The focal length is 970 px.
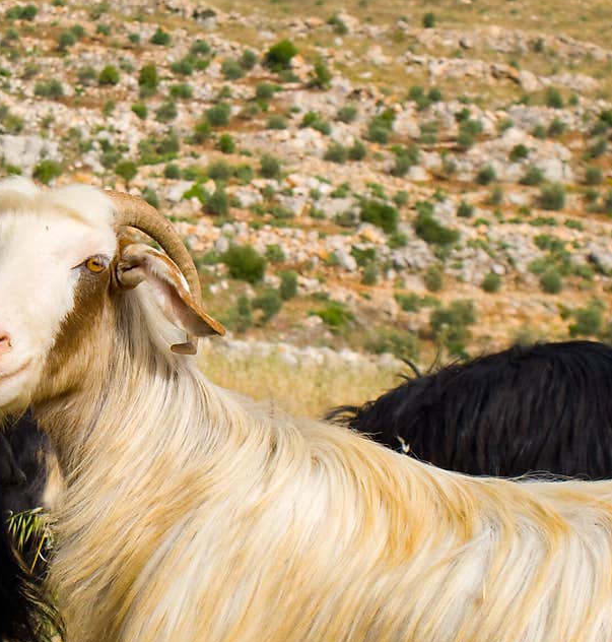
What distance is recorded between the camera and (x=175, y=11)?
38.7 metres

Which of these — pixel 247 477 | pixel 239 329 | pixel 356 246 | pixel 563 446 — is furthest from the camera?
pixel 356 246

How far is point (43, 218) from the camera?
3.02 m

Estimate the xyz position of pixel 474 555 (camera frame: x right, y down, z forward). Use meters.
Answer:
(0.47, 0.65, 2.69)

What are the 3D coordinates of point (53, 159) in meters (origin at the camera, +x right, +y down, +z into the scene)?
(-6.47, -4.11, 24.82)

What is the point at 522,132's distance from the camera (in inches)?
1261

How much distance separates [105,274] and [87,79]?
97.0 feet

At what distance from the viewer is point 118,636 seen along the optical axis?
2.97 meters

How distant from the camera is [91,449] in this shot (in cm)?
314

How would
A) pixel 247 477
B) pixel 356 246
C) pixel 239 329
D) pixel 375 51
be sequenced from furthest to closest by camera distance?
pixel 375 51 → pixel 356 246 → pixel 239 329 → pixel 247 477

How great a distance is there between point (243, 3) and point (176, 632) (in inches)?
1640

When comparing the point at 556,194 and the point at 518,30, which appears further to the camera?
the point at 518,30

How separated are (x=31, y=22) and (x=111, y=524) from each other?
36131 millimetres

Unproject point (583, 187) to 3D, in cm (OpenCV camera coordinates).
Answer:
(824, -396, 2948)

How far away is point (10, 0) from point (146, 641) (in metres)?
40.0

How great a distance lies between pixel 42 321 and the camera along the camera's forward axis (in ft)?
9.39

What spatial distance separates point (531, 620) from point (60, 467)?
164 cm

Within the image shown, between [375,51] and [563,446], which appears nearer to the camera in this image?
[563,446]

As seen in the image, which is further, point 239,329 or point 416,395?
point 239,329

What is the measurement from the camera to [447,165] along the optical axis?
2912 centimetres

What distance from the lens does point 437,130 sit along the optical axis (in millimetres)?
31654

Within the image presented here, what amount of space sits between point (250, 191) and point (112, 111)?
6.83 metres

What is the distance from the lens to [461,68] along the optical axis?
3709 centimetres
